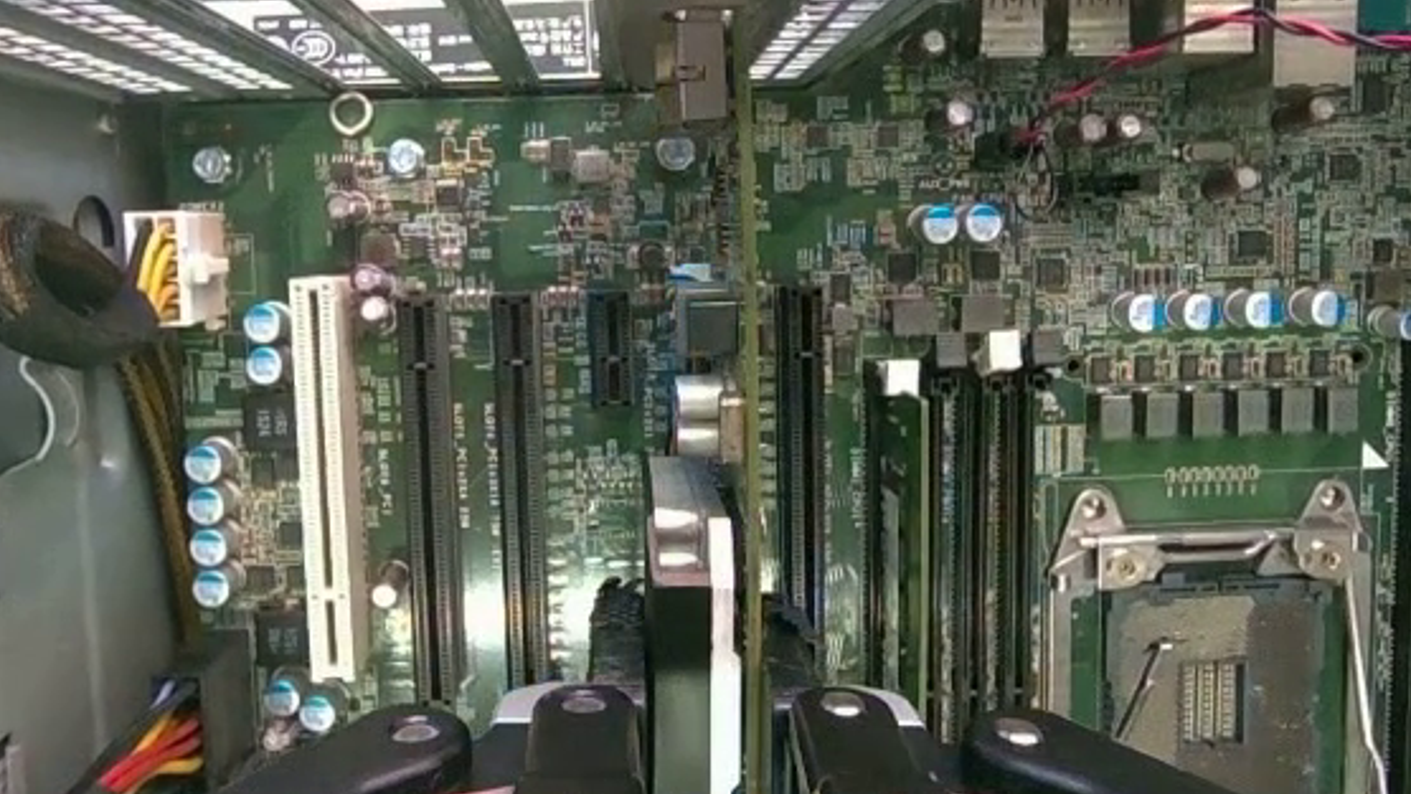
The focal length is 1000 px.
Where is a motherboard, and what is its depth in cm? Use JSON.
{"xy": [1077, 394], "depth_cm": 22.4}
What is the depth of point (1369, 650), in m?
0.231
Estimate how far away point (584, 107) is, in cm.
21.6
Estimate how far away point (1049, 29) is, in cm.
20.8
